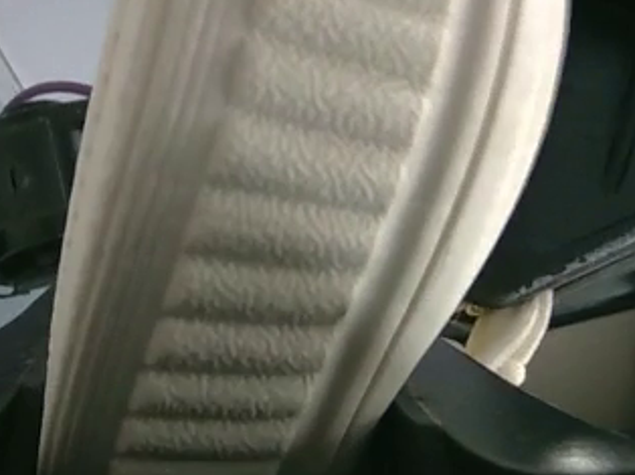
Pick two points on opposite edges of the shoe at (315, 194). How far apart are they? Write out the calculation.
Actual size ≈ 4.2 cm
Endpoints: (83, 146), (499, 233)
Apparent size = √((499 - 83)² + (233 - 146)²) = 425 px
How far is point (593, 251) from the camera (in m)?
0.145
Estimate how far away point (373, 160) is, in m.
0.071
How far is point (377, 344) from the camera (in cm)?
7.8
